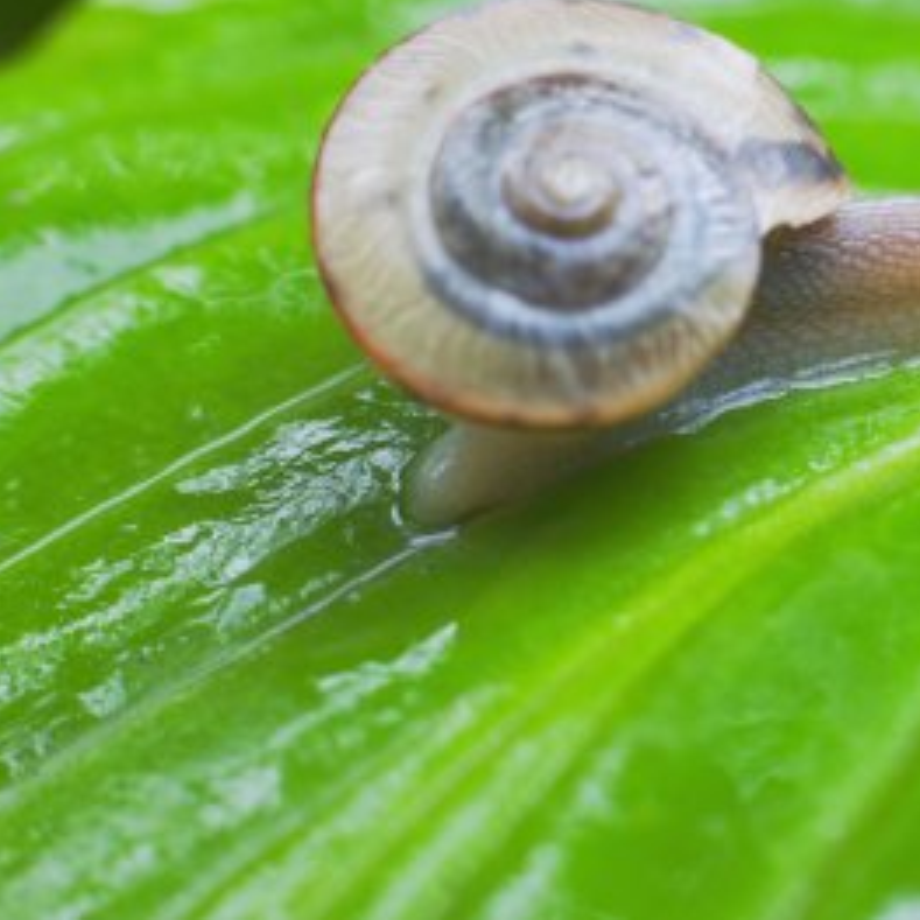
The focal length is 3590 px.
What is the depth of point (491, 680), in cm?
11.6
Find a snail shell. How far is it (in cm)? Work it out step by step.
Location: (557, 204)
Endpoints: (320, 260), (823, 141)
Size in the image = √((823 − 320)² + (260 − 141)²) = 517 px
Real size ≈ 1.8 cm
Distance from the camera = focal length × real size ÷ size in the image = 3590 × 1.8 ÷ 517 = 12.5 cm
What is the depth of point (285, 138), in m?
0.14
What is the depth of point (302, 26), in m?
0.14
